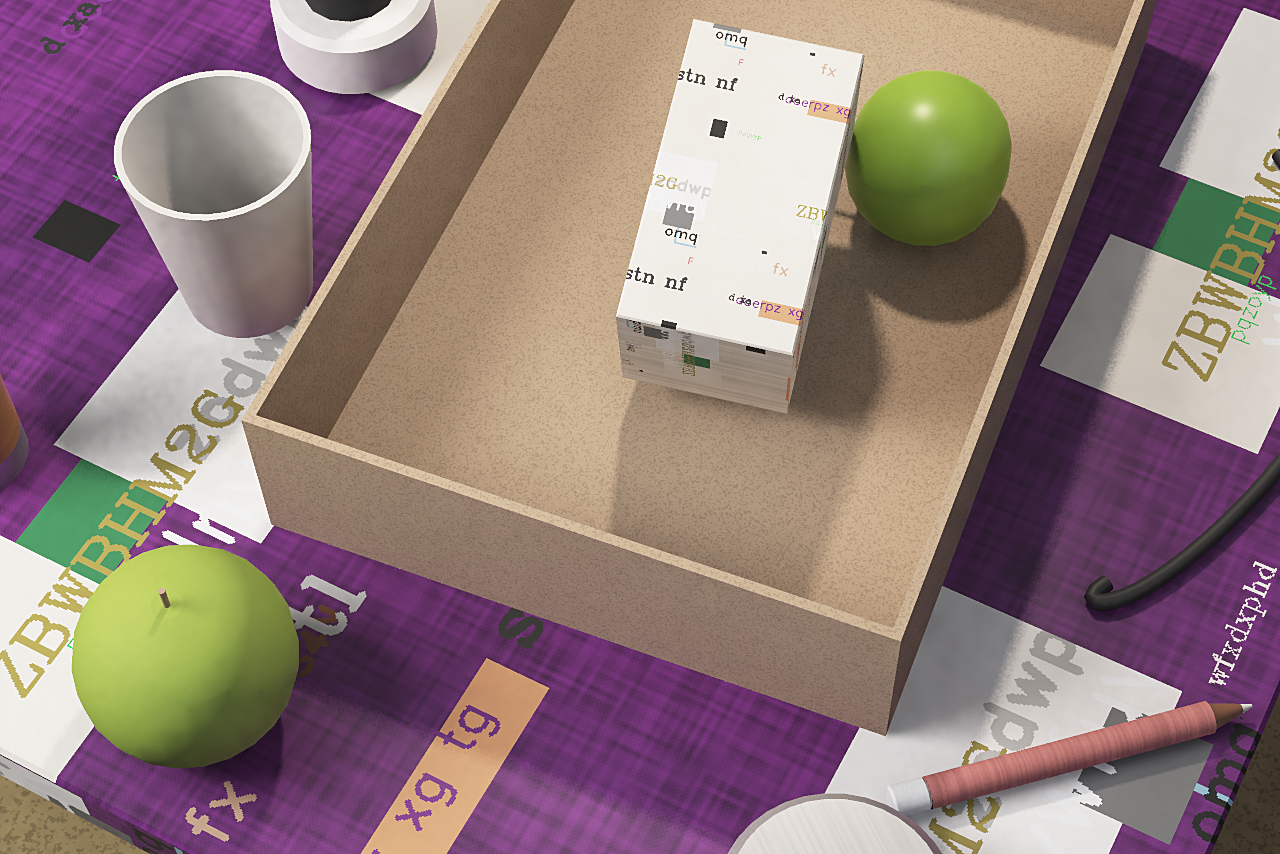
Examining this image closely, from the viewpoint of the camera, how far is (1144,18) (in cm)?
101.3

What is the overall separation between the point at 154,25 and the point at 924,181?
0.381 meters

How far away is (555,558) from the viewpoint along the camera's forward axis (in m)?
0.862

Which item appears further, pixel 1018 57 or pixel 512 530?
pixel 1018 57

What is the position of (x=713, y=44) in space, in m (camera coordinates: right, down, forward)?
(0.029, -0.149, 0.904)

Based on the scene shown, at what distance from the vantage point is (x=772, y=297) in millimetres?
872

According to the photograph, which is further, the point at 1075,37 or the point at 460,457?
the point at 1075,37

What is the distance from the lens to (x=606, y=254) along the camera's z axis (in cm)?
100.2

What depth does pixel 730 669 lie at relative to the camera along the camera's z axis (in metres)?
0.880

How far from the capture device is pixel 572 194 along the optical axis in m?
1.021

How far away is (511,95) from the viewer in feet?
3.415

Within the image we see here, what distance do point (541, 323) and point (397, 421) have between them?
0.251 ft

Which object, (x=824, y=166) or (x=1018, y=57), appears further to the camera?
(x=1018, y=57)

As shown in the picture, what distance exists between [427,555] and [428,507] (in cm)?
3.8

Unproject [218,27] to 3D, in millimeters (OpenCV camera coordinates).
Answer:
(-198, -187, 1085)

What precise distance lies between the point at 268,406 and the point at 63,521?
116mm

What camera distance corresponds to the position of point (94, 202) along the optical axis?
1.027 metres

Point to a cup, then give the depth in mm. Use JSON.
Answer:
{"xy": [220, 169], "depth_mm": 978}
